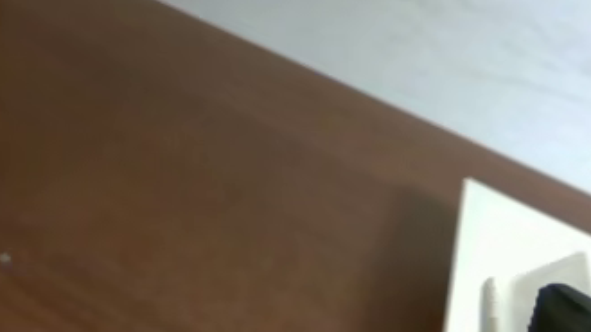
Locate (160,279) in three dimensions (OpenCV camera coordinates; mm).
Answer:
(-77, 64, 336)

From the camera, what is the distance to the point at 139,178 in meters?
0.40

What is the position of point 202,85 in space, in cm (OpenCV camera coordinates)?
(-8.7, -7.5, 53.0)

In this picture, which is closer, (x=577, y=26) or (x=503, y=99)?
(x=577, y=26)

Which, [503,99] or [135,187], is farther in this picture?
[503,99]

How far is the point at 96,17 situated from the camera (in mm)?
568

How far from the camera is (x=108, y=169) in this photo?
0.39 meters

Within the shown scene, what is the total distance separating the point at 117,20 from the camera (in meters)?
0.58

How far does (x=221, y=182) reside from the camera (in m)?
0.43

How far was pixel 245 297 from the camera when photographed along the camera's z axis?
0.35 meters

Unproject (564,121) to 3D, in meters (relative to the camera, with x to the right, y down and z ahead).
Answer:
(0.267, -0.046, 0.594)

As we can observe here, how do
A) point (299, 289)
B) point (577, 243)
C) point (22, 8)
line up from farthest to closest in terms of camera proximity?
1. point (22, 8)
2. point (577, 243)
3. point (299, 289)

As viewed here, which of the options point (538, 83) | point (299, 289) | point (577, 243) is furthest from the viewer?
point (538, 83)

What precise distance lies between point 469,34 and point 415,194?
0.618 feet

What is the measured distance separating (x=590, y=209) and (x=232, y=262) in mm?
393

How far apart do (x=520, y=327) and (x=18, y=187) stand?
33.5 centimetres

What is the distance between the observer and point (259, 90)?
558 millimetres

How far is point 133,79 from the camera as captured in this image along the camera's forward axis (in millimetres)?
496

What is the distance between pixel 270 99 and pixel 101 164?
0.20 metres

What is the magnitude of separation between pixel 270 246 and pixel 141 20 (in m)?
0.33

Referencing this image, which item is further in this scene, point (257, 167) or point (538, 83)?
point (538, 83)

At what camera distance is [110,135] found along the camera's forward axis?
1.390ft

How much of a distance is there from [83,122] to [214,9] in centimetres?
27.4
